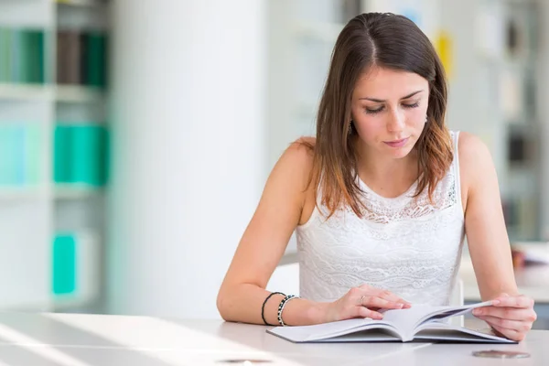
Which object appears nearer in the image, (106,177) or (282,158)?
(282,158)

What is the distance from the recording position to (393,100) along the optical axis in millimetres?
1882

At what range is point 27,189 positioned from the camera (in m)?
3.87

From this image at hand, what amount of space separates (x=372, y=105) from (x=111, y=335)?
0.72 meters

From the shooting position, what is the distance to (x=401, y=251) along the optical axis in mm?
2068

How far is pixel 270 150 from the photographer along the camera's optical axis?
521 cm

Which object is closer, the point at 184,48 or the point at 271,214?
the point at 271,214

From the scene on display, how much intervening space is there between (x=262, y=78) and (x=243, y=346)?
111 inches

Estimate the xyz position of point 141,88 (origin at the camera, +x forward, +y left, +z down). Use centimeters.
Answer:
(407, 59, -42)

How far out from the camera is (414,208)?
2.10 meters

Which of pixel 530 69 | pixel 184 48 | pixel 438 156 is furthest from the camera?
pixel 530 69

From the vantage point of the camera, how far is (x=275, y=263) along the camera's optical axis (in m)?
2.02

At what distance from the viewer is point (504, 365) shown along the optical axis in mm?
1378

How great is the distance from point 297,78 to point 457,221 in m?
3.15

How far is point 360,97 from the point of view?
1.94m

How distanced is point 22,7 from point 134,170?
0.84 metres

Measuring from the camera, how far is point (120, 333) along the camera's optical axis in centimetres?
165

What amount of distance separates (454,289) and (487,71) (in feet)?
17.4

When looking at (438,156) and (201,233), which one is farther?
(201,233)

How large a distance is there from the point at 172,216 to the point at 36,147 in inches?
25.7

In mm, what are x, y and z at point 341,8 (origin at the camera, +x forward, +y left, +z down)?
(5484, -400, -1036)

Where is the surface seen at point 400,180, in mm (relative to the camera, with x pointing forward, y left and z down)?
(2139, -292, -5)

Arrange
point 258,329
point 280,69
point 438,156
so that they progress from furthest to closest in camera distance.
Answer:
point 280,69
point 438,156
point 258,329
